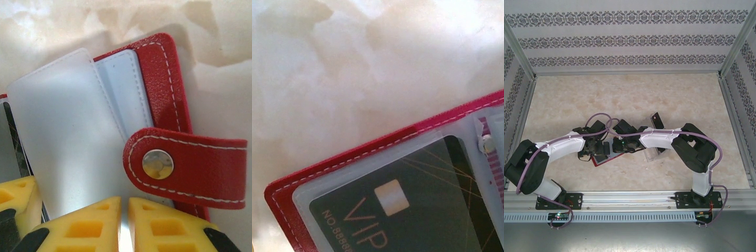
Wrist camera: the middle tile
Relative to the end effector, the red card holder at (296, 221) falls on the left.
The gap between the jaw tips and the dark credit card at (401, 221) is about 0.013 meters.
